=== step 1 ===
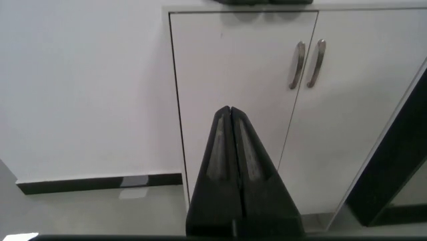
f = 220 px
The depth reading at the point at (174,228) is 0.49 m.
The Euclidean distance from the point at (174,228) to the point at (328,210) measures 0.40 m.
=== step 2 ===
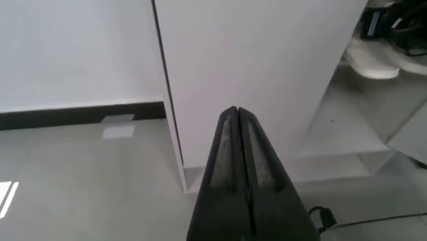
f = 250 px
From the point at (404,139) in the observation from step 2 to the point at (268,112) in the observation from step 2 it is 0.25 m.
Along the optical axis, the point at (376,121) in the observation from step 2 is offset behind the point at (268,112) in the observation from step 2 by 0.10 m.
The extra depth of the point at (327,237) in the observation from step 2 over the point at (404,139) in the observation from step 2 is 0.06 m.
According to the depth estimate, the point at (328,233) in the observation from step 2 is 0.47 m from the camera.
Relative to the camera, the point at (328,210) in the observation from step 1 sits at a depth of 0.57 m.
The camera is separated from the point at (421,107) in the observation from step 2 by 0.37 m.
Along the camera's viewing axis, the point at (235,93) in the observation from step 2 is 0.33 m out.
